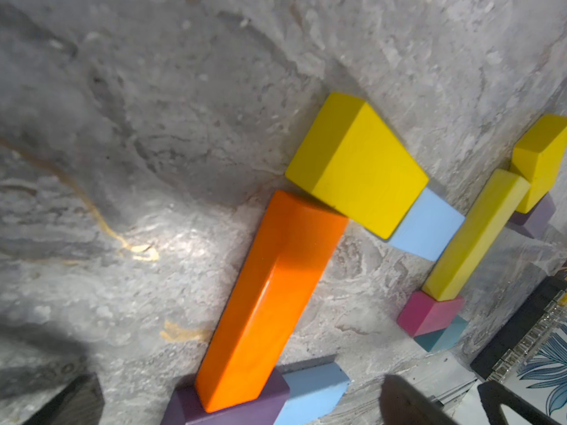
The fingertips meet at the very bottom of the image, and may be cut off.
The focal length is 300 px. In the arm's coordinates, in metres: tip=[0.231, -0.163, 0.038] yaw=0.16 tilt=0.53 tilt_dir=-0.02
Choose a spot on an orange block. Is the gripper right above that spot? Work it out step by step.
Orange block: at (270, 296)
Spot straight below the gripper: (201, 325)
Gap right in the image ≈ 0.023 m
Gap up in the image ≈ 0.016 m
Image right, in the arm's axes = (cos(yaw), sin(yaw)) = (cos(0.16), sin(0.16)) = (0.987, 0.159)
Image up, in the arm's axes = (-sin(yaw), cos(yaw)) = (-0.159, 0.987)
Move = gap right × image right + gap up × image up = 0.023 × (0.987, 0.159) + 0.016 × (-0.159, 0.987) = (0.020, 0.019) m
Goal = tip + move = (0.231, -0.163) + (0.020, 0.019) = (0.251, -0.144) m
Length of the move = √(0.020² + 0.019²) = 0.028 m
Lined up (within 0.02 m)? 0.028 ≥ 0.02, so no
